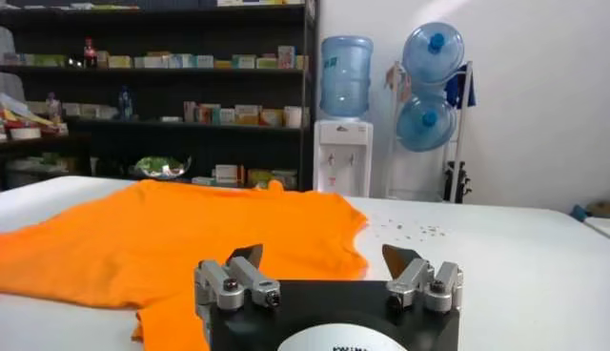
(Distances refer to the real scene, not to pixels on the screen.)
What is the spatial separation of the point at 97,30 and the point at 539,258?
258.7 centimetres

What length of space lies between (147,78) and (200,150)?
58.6cm

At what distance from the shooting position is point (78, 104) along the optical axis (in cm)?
216.5

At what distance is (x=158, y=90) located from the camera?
2.09 metres

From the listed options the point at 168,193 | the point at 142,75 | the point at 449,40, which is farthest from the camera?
the point at 142,75

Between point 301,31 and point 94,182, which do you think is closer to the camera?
point 94,182

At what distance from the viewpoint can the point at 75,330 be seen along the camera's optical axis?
0.31 metres

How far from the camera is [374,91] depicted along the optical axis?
185.0 centimetres

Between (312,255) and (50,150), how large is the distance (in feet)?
8.93

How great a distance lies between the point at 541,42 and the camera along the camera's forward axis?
1645mm

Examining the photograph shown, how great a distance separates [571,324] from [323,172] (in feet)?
4.45

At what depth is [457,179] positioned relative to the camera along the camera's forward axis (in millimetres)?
1589

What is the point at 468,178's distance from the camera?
67.61 inches

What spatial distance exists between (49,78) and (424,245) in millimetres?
2775

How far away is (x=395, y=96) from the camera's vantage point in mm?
1543

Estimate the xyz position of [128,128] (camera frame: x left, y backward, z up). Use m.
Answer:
(1.254, -2.181, 0.353)

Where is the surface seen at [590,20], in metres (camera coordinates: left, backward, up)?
(-1.420, -1.585, 0.798)

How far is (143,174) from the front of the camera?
1.96m

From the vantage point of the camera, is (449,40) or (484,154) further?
(484,154)

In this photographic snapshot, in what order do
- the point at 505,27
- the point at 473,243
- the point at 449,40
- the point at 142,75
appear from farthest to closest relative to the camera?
the point at 142,75
the point at 505,27
the point at 449,40
the point at 473,243

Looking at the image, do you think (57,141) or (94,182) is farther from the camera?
(57,141)

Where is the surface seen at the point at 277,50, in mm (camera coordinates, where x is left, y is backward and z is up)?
(182, -1866, 763)

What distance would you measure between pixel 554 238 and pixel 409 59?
3.732 ft
